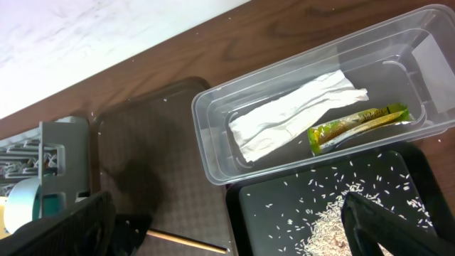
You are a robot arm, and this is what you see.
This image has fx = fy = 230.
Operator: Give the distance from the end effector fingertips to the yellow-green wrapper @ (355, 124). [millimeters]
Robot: It measures 299 mm.
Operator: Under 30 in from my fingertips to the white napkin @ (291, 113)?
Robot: yes
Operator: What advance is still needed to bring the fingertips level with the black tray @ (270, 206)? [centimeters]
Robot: I'd say 21.2 cm.
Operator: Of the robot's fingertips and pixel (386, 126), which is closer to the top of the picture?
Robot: Pixel (386, 126) is closer to the top edge than the robot's fingertips.
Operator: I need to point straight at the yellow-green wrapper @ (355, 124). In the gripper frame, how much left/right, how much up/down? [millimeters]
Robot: The gripper should go 184 mm to the right and 61 mm down.
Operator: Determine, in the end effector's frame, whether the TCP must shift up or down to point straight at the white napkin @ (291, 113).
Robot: In the gripper frame, the vertical direction toward the white napkin @ (291, 113) is down.
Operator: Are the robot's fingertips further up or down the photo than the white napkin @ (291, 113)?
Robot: The robot's fingertips are further down in the photo.
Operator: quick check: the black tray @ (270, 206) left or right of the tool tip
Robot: My answer: right.
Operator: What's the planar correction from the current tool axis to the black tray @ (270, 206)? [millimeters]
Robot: Aligning the claw with the black tray @ (270, 206) in the tool frame takes 71 mm to the right and 198 mm down.
